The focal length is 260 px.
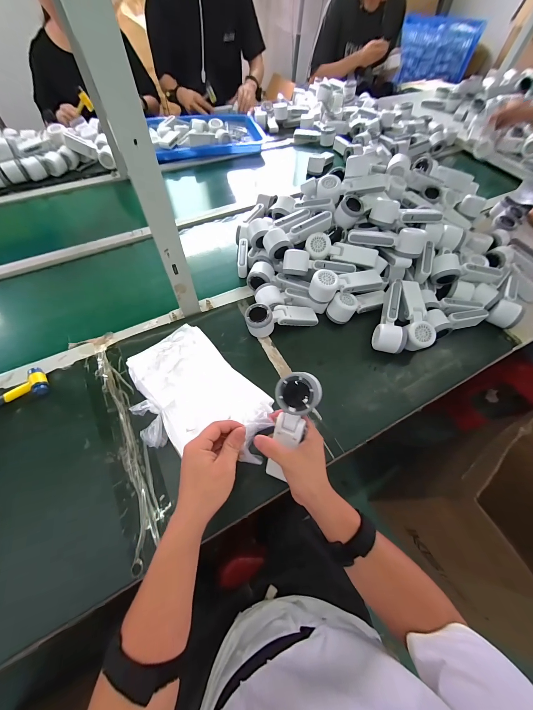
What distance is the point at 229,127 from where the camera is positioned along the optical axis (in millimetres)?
1128

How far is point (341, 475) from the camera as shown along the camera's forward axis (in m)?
1.074

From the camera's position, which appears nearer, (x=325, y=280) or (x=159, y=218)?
(x=159, y=218)

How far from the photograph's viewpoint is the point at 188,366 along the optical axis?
0.476 meters

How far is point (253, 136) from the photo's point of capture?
110.7 cm

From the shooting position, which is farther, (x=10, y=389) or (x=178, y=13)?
(x=178, y=13)

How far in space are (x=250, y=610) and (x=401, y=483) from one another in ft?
2.574

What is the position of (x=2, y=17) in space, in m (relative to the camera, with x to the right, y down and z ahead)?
(-1.368, -1.752, 1.354)

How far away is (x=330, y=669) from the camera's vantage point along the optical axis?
30.5 centimetres

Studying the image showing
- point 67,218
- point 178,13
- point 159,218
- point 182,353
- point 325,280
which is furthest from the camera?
point 67,218

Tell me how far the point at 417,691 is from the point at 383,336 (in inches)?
18.83

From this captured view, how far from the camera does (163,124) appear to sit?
1.011 meters

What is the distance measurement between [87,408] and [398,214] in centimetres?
79.6

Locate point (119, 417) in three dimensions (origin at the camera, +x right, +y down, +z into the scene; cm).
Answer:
(-26.9, 11.5, 47.9)

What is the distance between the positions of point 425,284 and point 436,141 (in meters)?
0.795

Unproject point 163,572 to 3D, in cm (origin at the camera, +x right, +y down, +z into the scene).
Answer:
(-11.1, 23.6, 28.3)

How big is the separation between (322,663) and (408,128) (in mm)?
1608

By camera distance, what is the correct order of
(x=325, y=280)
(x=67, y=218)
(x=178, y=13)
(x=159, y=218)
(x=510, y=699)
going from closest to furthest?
(x=510, y=699), (x=159, y=218), (x=325, y=280), (x=178, y=13), (x=67, y=218)

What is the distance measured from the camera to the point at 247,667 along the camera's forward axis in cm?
37.2

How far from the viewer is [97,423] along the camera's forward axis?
476 mm

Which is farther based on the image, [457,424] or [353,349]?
[457,424]

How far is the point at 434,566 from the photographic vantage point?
0.819m

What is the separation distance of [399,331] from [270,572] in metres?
0.535
